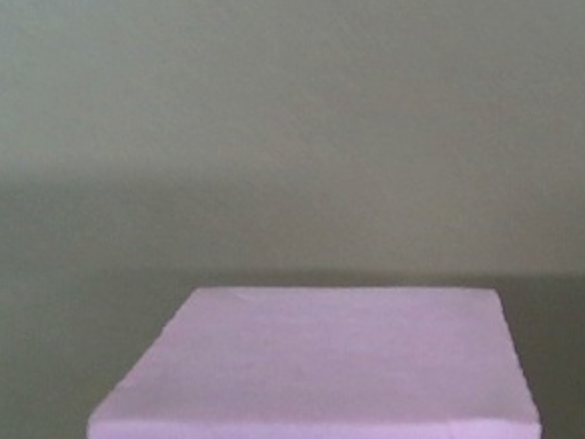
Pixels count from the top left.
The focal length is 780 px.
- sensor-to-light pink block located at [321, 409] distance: 0.11 m
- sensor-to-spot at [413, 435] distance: 0.10 m
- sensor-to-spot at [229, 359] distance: 0.13 m
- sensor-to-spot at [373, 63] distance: 0.22 m
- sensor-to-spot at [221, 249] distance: 0.24 m
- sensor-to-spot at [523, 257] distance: 0.23 m
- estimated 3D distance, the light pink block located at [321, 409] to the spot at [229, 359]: 0.02 m
